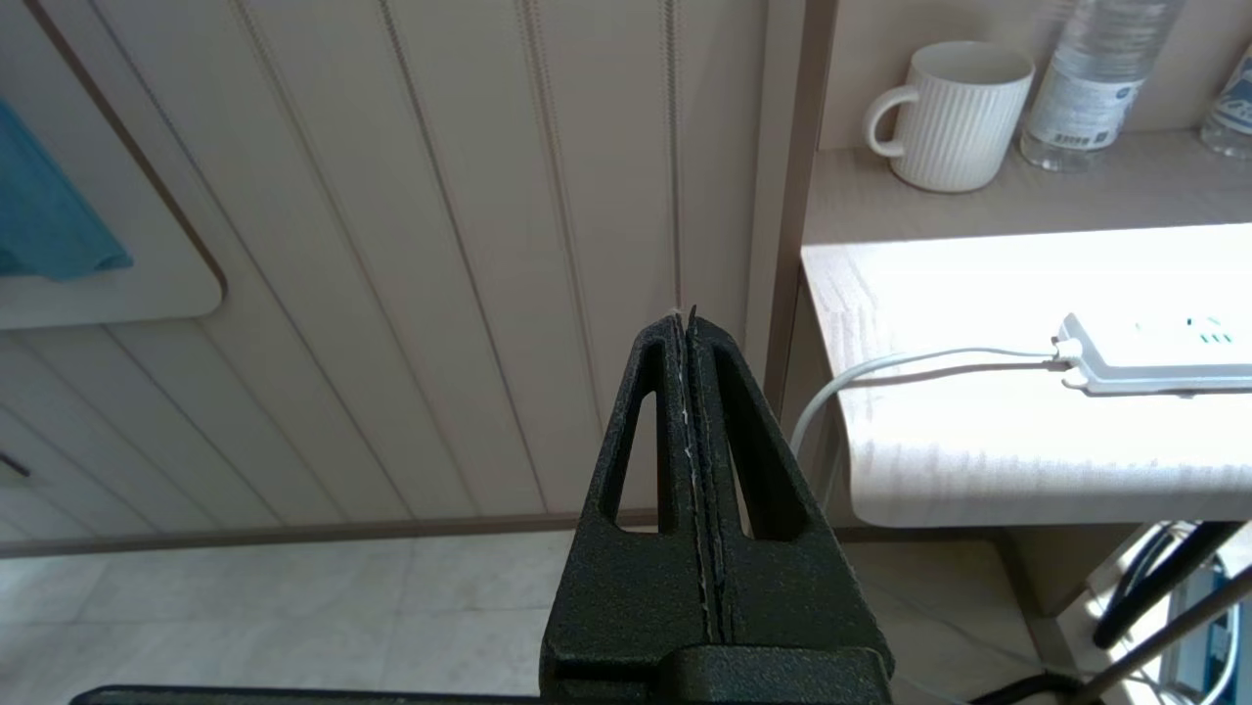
If the arm slides the power strip to the left in the image, does that move it toward or away from the mug?
Options: away from | toward
toward
If a scanner moves across this frame left to right, which of the power strip or the mug gets scanned earlier?
Options: the power strip | the mug
the mug
Once the picture is rotated 180 degrees, which would have the larger top-origin y pixel value, the power strip or the mug?
Options: the mug | the power strip
the mug
